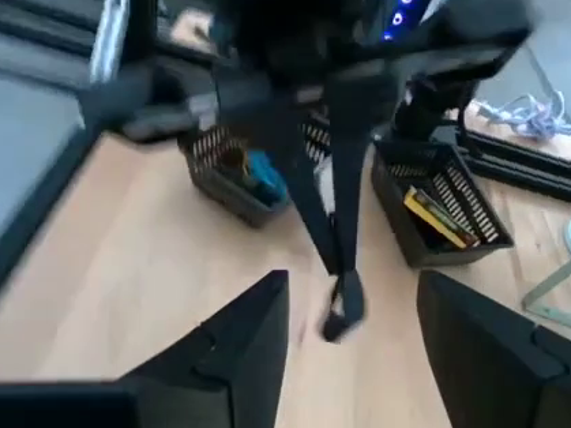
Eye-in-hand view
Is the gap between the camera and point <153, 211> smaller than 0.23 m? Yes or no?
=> No.
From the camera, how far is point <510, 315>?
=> 0.08 m.
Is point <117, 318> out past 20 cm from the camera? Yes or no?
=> Yes.
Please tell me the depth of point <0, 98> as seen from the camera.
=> 1.58 m.
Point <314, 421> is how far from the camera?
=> 0.34 m.
